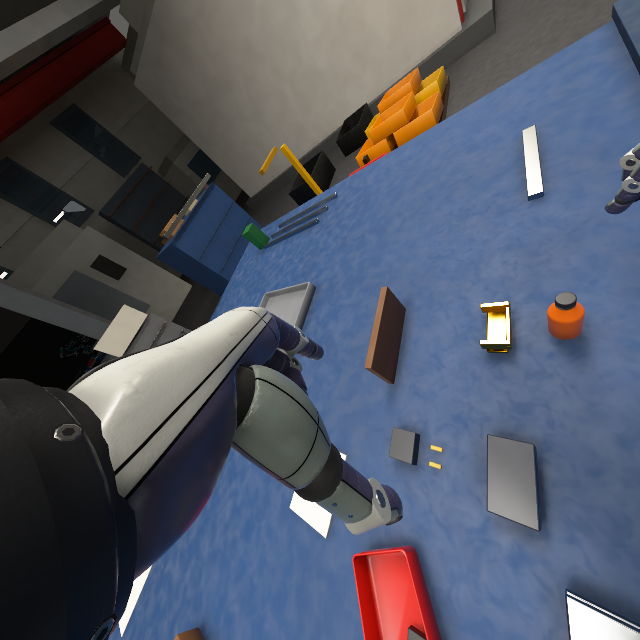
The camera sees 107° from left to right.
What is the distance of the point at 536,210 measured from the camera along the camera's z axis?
1.885 feet

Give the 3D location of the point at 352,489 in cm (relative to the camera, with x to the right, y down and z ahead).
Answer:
(1.3, 6.8, 9.5)

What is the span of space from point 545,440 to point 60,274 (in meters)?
7.373

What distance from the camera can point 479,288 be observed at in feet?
1.883

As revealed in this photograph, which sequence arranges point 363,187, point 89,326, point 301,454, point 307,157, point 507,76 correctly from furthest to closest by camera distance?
1. point 307,157
2. point 89,326
3. point 507,76
4. point 363,187
5. point 301,454

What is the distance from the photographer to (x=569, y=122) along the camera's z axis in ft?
2.060

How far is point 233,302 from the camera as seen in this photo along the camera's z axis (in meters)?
1.575

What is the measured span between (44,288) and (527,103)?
731.6 centimetres

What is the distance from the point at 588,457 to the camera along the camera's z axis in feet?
1.157

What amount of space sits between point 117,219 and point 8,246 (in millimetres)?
2412

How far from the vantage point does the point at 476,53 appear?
2.820m

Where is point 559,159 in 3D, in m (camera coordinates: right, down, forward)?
(0.604, -0.405, 0.598)

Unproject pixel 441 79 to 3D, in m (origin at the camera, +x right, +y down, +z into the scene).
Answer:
(1.316, -2.605, 2.568)

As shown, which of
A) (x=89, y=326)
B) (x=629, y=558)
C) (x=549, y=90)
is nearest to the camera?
(x=629, y=558)

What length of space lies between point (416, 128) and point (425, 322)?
8.932 ft

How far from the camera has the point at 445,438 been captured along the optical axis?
476 mm

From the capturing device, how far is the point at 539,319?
46.9 cm

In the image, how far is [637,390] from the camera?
0.353 metres

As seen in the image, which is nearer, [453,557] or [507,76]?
[453,557]

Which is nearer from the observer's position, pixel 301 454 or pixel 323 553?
pixel 301 454

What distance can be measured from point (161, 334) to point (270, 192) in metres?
4.231

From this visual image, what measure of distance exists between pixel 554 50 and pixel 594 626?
11.857ft
